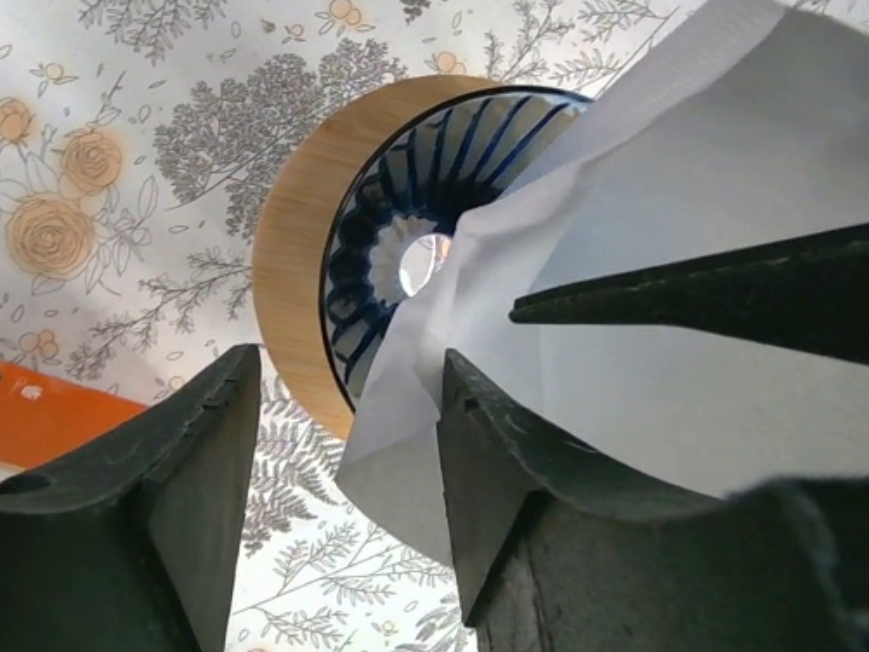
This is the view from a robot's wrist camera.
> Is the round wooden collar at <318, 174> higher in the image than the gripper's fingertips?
yes
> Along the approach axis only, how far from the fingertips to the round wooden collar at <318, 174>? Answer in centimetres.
7 cm
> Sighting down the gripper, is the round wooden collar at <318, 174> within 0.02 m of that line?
yes
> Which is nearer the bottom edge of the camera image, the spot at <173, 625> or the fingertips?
the spot at <173, 625>
